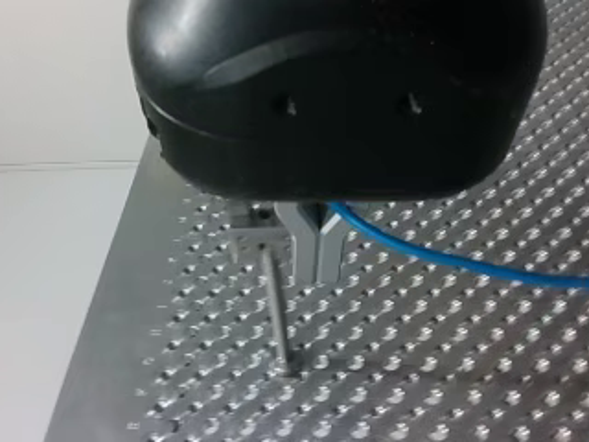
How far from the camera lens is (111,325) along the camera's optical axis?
352 millimetres

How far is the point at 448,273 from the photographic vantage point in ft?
1.199

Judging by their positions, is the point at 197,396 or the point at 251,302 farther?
the point at 251,302

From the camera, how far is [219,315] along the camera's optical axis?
0.353 metres

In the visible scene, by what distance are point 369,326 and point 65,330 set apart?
1.001m

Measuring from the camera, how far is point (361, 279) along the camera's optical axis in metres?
0.366

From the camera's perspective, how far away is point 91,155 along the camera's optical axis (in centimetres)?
152.6

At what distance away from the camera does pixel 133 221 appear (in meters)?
0.418

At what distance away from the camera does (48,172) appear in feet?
5.106

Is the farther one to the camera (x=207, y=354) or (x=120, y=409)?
(x=207, y=354)

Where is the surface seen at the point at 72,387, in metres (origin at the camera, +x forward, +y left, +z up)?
(0.323, 0.130, -0.098)

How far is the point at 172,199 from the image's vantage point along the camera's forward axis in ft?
1.418

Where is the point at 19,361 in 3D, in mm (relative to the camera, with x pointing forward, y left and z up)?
(1125, 565, -289)

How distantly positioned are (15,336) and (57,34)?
678 mm

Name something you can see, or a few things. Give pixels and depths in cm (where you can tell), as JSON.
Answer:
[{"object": "blue cable", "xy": [464, 266]}, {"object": "table", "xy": [444, 367], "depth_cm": 31.8}, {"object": "post", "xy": [277, 312], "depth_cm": 28.4}]

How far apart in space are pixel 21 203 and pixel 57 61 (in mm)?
403

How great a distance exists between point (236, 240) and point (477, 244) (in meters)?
0.205

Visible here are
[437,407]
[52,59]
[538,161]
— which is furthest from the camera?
[52,59]
